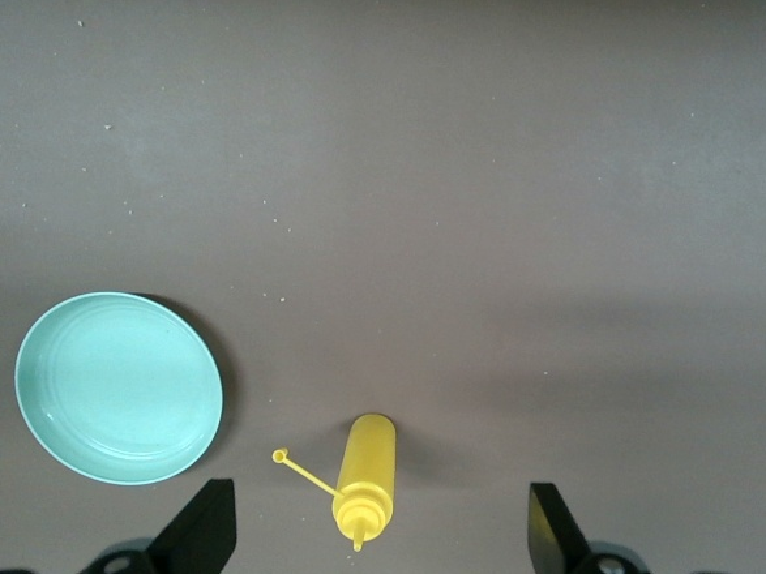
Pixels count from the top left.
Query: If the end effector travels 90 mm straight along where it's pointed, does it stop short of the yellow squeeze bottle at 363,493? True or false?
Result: true
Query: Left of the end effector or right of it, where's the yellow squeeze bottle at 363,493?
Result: The side of the gripper that the yellow squeeze bottle at 363,493 is on is the left.
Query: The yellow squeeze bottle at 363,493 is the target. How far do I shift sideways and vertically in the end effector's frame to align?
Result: The in-plane displacement from the gripper axis to the yellow squeeze bottle at 363,493 amounts to 31 mm to the left and 106 mm down.
